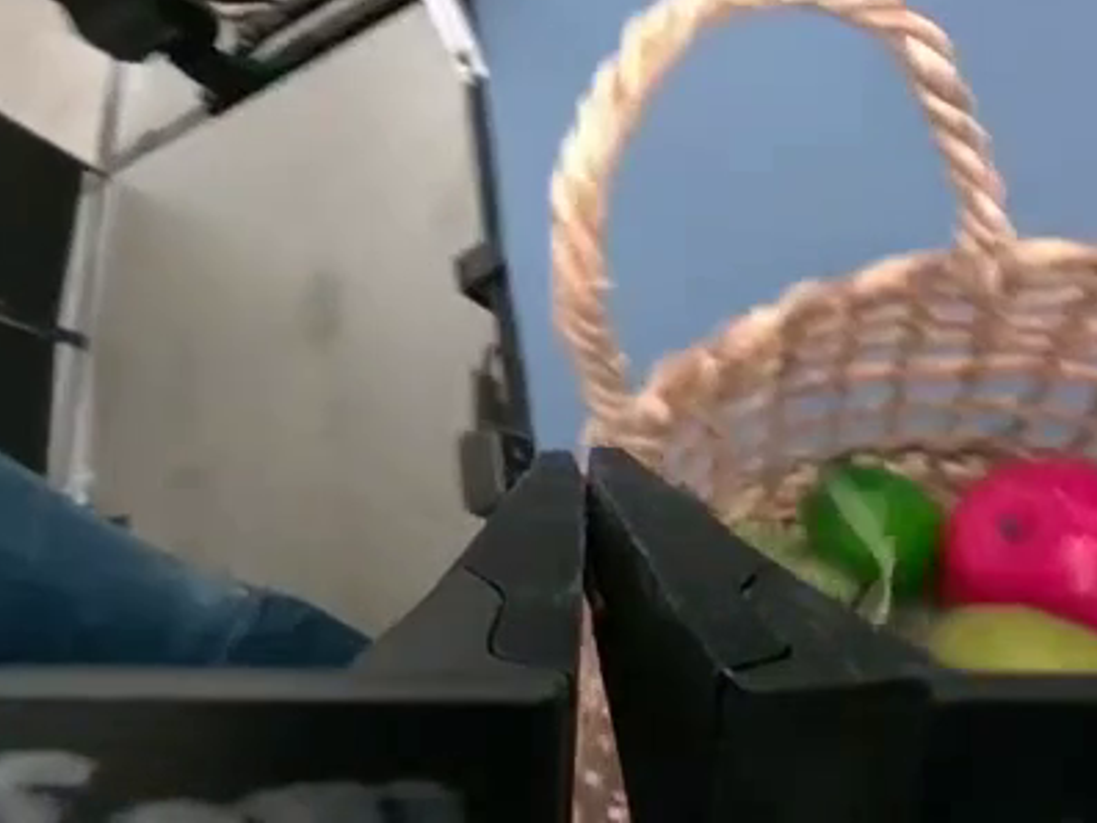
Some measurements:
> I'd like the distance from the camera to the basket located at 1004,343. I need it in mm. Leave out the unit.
309
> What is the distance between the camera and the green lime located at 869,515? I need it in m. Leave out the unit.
0.355
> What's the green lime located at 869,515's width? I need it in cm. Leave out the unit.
5.3
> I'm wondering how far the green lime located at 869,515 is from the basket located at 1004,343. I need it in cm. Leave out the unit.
8.7
